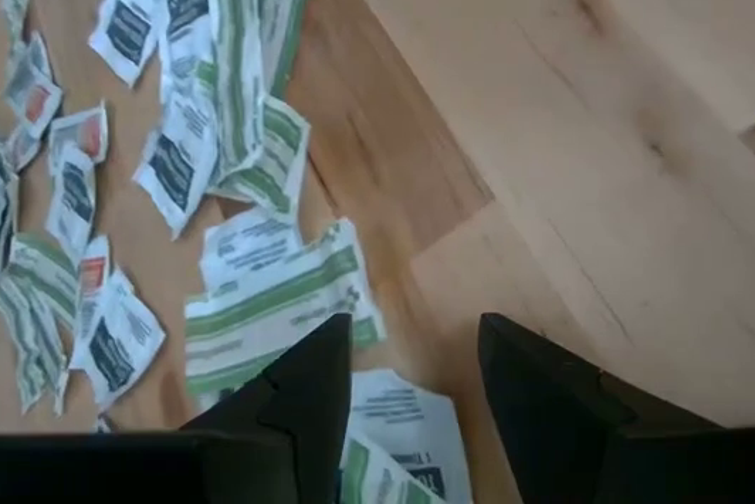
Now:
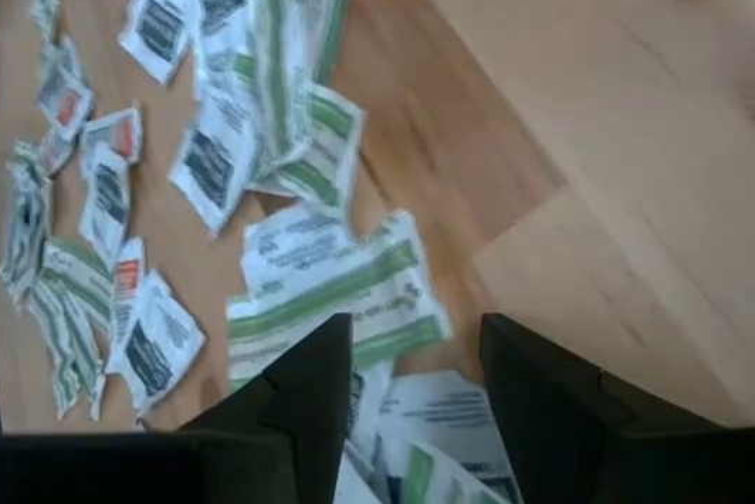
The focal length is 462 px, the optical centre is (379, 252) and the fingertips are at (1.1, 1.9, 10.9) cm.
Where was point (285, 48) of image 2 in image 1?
[244, 60]
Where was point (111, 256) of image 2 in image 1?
[77, 253]
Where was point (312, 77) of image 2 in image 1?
[267, 88]
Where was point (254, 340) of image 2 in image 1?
[210, 338]
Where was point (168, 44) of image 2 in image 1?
[135, 47]
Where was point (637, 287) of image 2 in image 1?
[551, 296]
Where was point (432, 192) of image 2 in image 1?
[375, 202]
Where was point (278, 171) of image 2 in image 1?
[236, 176]
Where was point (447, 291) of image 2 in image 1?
[385, 295]
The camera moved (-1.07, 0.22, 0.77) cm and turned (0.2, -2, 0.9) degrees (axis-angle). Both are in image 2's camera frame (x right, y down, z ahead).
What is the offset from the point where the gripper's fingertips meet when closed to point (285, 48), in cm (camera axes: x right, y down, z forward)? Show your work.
Match in image 1: (244, 60)
Lens distortion: small
Without the rotation = (244, 60) rotated by (-0.2, 2, -0.9) degrees = (259, 66)
Shift in x = 259 - 285 = -26 px
Pixels from centre = 259 - 379 = -120 px
Depth = (focal length * move right - pixels from centre * move ahead) / shift = (462 * (-1.07) - (-120) * 0.77) / (-26) = (-494.34 - (-92.4)) / (-26) = -401.94 / (-26) = 15.5 cm
Right of the camera = (x - centre x) * depth / focal length = (285 - 379) * 15.5 / 462 = -3.2 cm
Down from the camera = (y - centre y) * depth / focal length = (48 - 252) * 15.5 / 462 = -6.8 cm
From the fingertips = (right, down, depth) - fingertips = (-3.2, -6.8, 15.5) - (1.1, 1.9, 10.9) = (-4.3, -8.7, 4.6) cm
Between the fingers? no
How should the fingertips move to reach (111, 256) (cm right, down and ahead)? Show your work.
Match in image 1: (77, 253)
Lens distortion: small, but the parallax is too slight for a reliable depth
Estimated depth ≈ 23.1 cm
Right of the camera ≈ -13.6 cm
Down from the camera ≈ 0.2 cm
From the fingertips = (right, down, depth) - fingertips = (-13.6, 0.2, 23.1) - (1.1, 1.9, 10.9) = (-14.7, -1.7, 12.2) cm
Between the fingers? no
